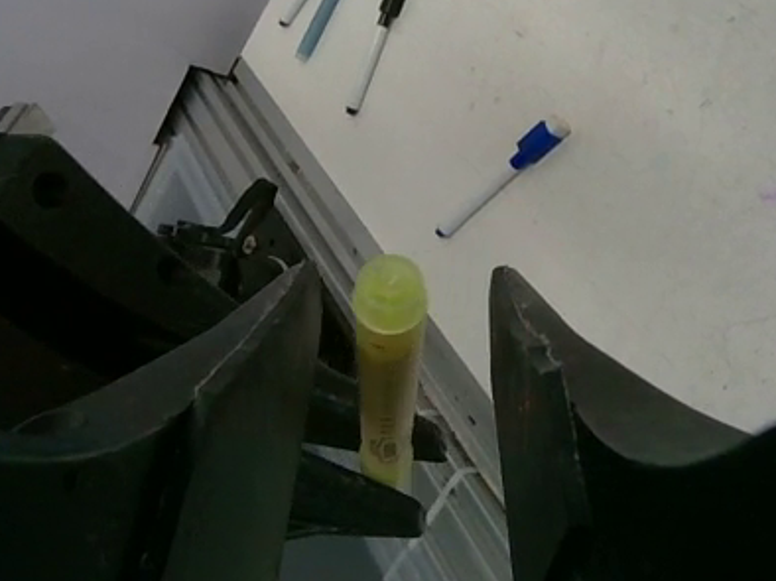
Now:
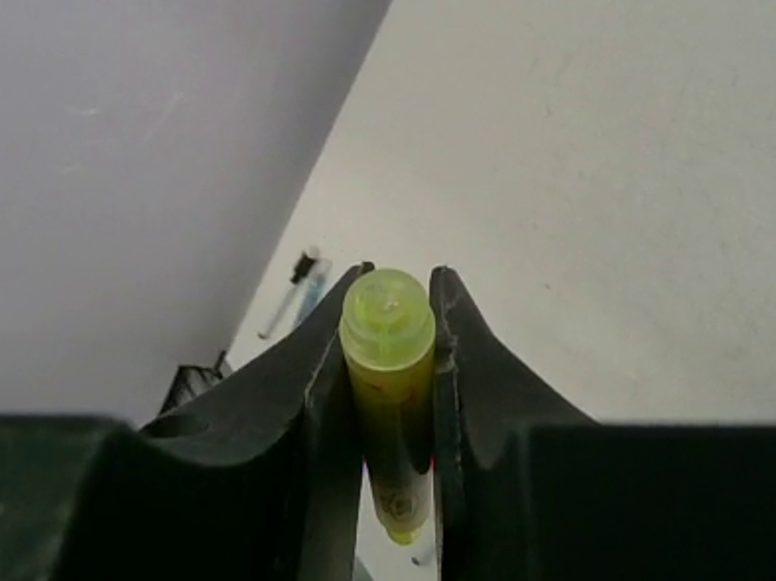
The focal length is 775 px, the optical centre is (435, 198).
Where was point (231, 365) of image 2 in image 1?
[247, 60]
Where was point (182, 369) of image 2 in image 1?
[192, 70]
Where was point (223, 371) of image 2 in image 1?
[238, 78]
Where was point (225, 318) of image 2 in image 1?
[244, 12]
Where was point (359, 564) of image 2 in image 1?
[374, 245]
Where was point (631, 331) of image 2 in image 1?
out of view
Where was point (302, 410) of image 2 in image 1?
on the gripper
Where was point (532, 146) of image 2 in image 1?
out of view
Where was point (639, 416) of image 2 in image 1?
[736, 55]
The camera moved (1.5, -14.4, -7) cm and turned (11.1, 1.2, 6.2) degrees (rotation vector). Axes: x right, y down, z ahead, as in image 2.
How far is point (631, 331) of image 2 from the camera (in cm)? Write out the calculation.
Match in image 1: out of view, so can't triangulate
Depth by eye ≈ 48.6 cm
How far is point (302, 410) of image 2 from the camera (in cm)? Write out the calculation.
Match in image 1: it moves with the camera, so can't triangulate
Depth by eye ≈ 8.1 cm
